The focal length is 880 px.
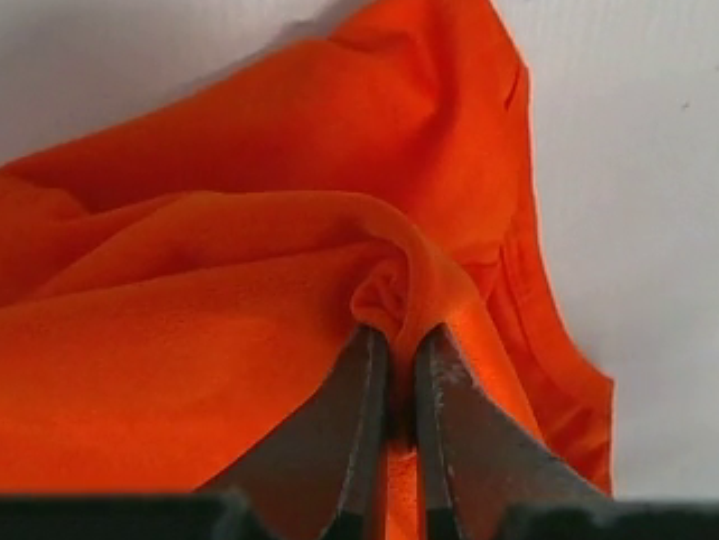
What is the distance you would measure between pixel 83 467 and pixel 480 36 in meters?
0.144

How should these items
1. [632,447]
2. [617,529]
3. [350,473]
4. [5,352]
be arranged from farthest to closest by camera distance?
[632,447] → [5,352] → [350,473] → [617,529]

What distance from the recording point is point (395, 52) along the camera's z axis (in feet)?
0.745

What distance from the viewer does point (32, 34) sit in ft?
0.680

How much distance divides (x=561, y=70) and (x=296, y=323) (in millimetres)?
135

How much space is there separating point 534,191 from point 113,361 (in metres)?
0.153

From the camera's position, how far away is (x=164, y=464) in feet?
0.649

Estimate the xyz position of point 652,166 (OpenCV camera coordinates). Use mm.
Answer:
(101, -36, 296)

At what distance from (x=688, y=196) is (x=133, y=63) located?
0.198 metres

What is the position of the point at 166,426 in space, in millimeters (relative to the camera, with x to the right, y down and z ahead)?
(-41, 33, 191)

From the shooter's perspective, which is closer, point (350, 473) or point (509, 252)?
point (350, 473)

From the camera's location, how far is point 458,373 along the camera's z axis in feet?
0.377

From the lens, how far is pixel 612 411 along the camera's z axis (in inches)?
13.85

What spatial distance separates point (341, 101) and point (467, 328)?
9.1 centimetres

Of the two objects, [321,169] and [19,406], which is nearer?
[19,406]

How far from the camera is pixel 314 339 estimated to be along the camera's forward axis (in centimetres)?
17.6

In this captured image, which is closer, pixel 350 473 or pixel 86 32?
pixel 350 473

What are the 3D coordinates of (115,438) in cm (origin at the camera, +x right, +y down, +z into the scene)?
(-5.2, 3.6, 19.4)

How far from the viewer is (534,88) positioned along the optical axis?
26.4cm

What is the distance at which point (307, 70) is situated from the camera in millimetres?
221

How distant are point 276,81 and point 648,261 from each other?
166mm

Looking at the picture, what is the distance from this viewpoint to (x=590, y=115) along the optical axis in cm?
27.6

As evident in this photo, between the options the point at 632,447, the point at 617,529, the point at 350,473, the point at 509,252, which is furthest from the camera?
the point at 632,447
